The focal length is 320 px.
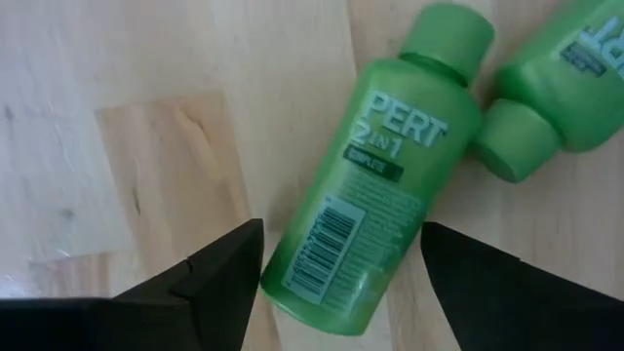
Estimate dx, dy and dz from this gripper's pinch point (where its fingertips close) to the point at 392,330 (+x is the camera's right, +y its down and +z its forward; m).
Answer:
(0.021, 0.041, 0.016)

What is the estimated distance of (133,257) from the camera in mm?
114

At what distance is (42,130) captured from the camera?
10.3cm

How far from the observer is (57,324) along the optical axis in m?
0.04

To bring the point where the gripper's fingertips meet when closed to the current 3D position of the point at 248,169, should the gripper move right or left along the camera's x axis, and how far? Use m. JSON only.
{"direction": "left", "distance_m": 0.033}

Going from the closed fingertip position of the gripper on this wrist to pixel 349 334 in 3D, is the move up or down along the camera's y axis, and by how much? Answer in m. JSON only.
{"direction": "down", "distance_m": 0.028}

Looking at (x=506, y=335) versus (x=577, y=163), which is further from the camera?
(x=577, y=163)

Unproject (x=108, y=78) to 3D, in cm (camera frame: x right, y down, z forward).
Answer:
(-6.6, -3.2, 10.1)

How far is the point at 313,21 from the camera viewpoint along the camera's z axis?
0.10 metres

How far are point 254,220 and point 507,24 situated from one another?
105 millimetres

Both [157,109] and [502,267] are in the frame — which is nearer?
[502,267]

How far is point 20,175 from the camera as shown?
106mm

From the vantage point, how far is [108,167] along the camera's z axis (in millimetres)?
107

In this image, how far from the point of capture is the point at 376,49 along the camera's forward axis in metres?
0.10

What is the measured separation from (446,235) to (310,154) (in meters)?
0.05

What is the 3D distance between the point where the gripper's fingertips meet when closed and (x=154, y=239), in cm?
6.8

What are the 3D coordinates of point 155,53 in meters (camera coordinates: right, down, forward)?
(-0.051, -0.040, 0.100)

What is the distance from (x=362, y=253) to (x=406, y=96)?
4.4 centimetres

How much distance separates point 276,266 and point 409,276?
56mm

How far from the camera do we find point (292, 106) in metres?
0.10

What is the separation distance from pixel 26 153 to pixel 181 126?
0.05 meters

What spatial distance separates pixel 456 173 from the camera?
11.2 cm

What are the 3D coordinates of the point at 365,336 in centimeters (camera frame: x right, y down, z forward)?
(2.0, 6.3, 12.6)

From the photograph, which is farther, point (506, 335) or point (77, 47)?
point (77, 47)

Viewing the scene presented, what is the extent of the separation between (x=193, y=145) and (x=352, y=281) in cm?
6.8
